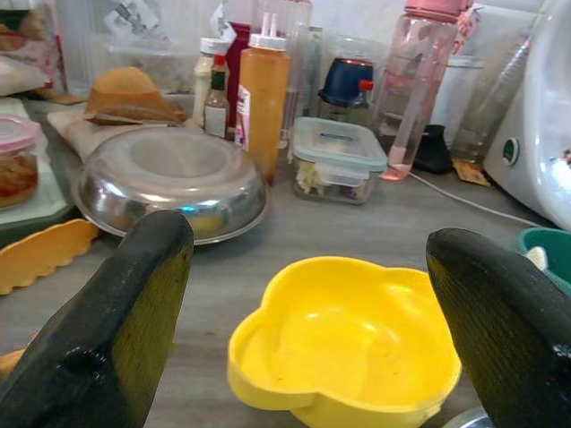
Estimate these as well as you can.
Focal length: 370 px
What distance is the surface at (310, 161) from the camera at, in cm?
About 39.5 cm
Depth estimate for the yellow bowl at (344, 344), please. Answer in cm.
About 22.9 cm
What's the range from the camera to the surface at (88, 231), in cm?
About 28.6 cm
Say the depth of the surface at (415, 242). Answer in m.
About 0.379 m
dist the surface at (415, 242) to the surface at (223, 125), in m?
About 0.281 m
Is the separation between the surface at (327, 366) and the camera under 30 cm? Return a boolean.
True
